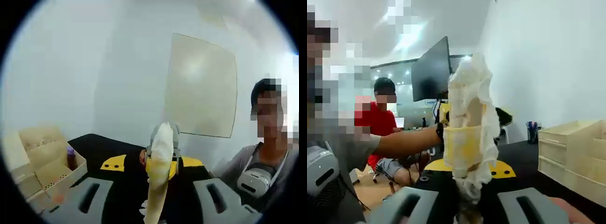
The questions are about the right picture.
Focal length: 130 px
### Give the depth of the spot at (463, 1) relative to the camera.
~121.6 cm

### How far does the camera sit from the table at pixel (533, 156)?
~48.4 cm

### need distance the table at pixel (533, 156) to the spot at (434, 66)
~77.8 cm

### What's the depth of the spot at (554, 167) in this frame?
~26.0 cm

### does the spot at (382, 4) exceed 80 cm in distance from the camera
Yes

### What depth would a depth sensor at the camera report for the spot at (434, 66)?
~81.6 cm

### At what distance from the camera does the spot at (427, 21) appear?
~158.8 cm

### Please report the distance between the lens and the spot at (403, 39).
~194.6 cm

